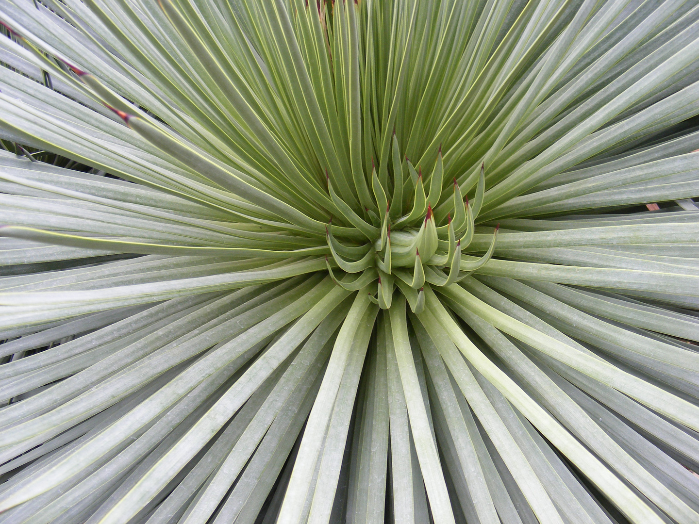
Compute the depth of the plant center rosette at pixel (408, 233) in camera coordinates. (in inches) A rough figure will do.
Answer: Its depth is about 13 inches.
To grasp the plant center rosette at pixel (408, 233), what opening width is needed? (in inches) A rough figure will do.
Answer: Best guess: 4 inches.
